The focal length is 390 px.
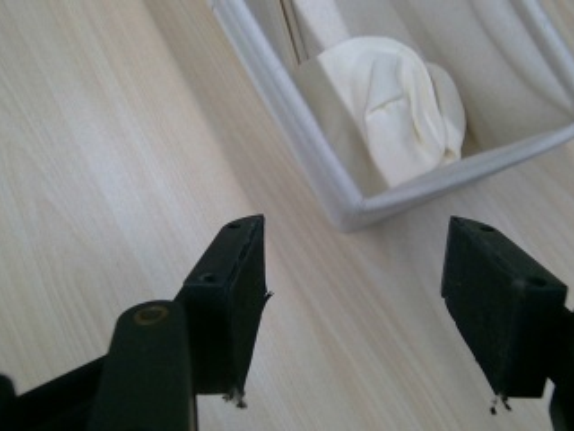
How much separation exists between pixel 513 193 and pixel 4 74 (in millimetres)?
336

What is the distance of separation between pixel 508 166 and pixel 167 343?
0.130m

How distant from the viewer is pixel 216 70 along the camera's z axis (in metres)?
0.255

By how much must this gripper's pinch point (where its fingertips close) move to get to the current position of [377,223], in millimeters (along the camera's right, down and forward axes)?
(38, -2, 125)

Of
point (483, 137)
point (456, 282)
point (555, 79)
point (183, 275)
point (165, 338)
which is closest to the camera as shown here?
point (165, 338)

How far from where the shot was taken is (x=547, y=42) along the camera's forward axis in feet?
0.457

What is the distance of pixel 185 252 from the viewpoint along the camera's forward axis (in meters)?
0.245

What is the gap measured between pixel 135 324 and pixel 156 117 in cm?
21.4

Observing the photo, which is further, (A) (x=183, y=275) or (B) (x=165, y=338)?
(A) (x=183, y=275)

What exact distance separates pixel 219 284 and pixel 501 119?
180 millimetres

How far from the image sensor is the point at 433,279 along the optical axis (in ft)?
0.752

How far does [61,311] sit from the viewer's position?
249mm

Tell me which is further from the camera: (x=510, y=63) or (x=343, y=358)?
(x=343, y=358)

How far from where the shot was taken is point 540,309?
0.214 ft

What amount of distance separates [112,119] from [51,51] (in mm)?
64

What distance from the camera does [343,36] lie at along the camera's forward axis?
0.795 feet

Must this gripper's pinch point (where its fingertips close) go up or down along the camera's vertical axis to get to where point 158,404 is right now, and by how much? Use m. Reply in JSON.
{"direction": "down", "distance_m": 0.017}

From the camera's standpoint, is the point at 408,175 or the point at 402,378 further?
the point at 402,378

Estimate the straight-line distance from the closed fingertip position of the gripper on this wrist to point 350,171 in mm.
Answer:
92

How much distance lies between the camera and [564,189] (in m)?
0.226

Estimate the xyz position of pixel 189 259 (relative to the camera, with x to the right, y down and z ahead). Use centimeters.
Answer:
(-5.9, 2.7, 24.5)

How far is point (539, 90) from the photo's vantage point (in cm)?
15.5

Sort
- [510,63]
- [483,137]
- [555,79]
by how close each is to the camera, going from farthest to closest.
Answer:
1. [483,137]
2. [510,63]
3. [555,79]

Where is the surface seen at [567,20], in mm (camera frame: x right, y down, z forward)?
(181, -126, 237)

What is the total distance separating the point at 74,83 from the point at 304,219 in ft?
0.573

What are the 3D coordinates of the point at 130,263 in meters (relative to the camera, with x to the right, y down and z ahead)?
(-0.096, 0.029, 0.248)

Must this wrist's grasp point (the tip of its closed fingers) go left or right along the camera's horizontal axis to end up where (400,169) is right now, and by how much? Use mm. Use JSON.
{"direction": "right", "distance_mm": 37}
